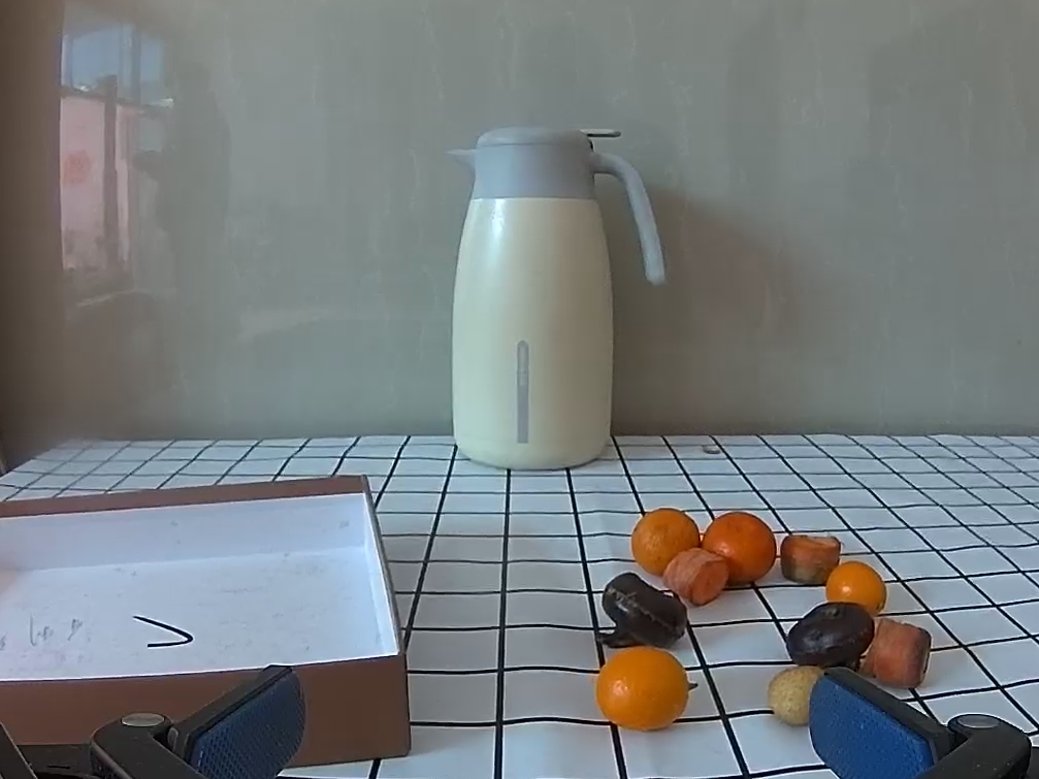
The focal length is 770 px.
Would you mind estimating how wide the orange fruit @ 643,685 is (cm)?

The orange fruit @ 643,685: about 3.8 centimeters.

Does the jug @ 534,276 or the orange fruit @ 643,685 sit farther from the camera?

The jug is further.

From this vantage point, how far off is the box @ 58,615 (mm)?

Maybe 360 millimeters.

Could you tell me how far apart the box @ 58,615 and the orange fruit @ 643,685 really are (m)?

I'd say 0.318 meters.

